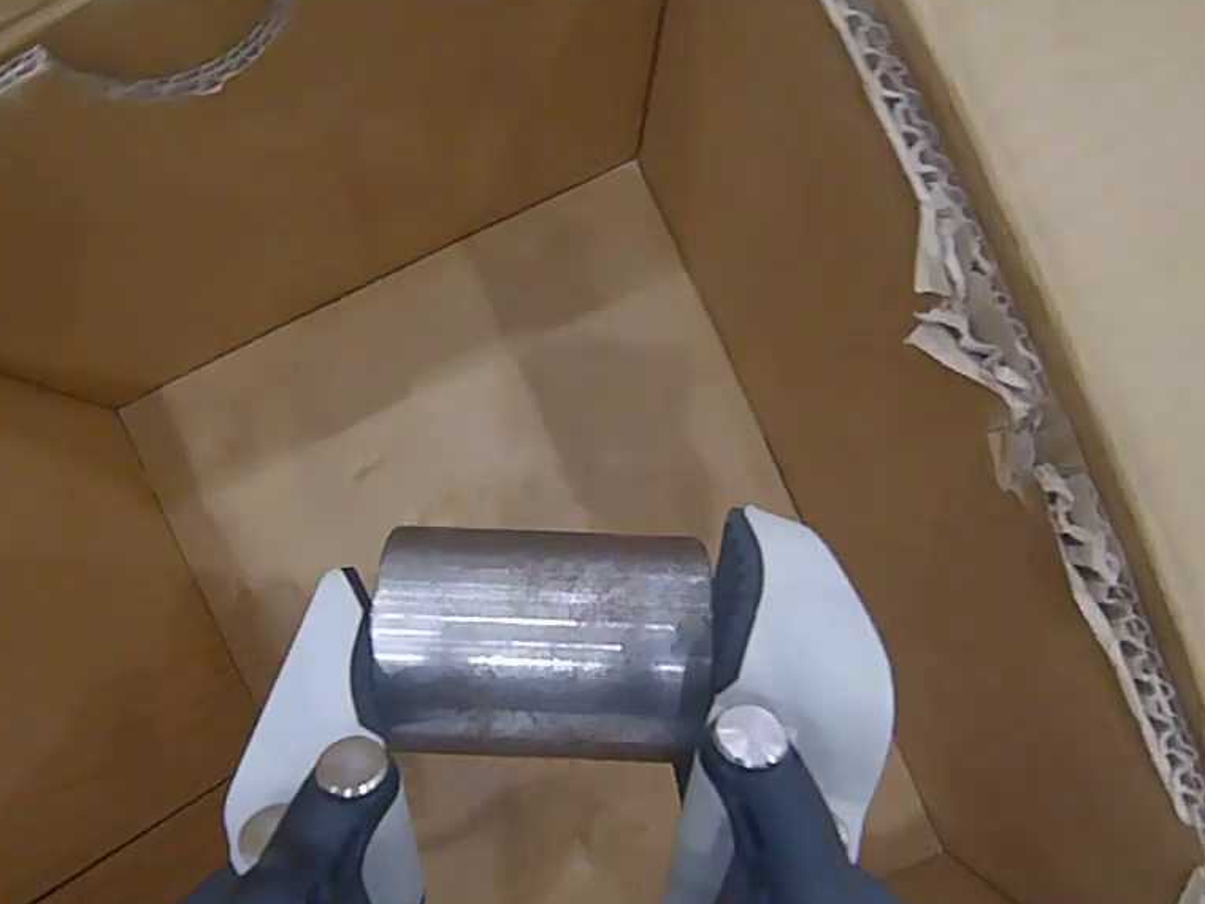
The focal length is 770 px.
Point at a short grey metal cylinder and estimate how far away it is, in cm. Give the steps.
Location: (535, 641)
Endpoints: (531, 756), (541, 531)
Span in the image = sqrt((541 - 531)**2 + (756 - 531)**2) = 225 px
Physical span ~ 3.4 cm
Depth = focal length * physical span / span in the image = 770 * 3.4 / 225 = 11.6 cm
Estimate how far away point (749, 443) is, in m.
0.28
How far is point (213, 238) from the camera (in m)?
0.21
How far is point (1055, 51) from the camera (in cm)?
12.9
